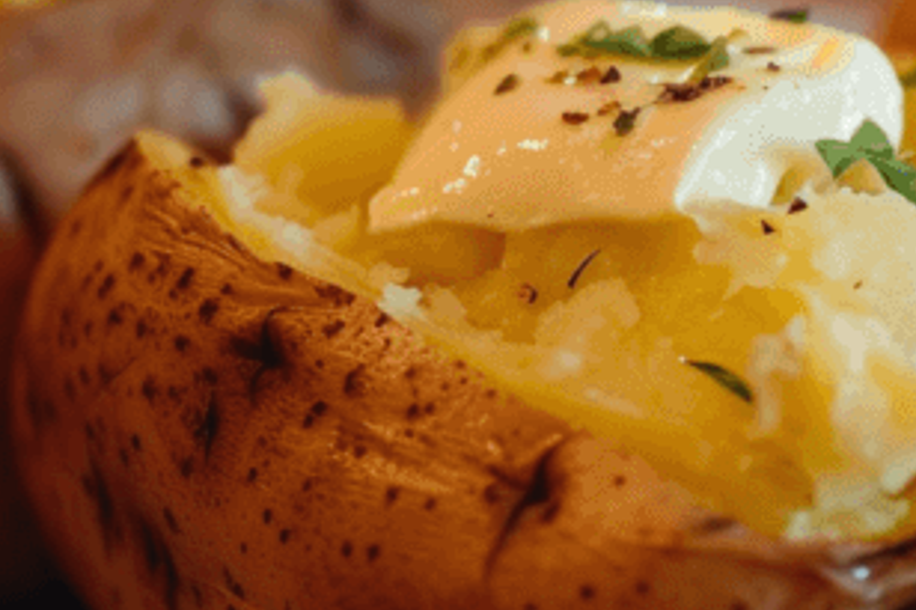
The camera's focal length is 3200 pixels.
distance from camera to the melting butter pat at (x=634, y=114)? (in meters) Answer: 0.235
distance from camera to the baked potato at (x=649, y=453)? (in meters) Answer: 0.224
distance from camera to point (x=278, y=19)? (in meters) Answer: 0.292
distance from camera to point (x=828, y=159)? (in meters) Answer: 0.234
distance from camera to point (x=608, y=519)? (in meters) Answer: 0.222
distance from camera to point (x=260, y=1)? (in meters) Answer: 0.292
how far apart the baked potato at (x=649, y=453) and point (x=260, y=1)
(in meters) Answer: 0.086
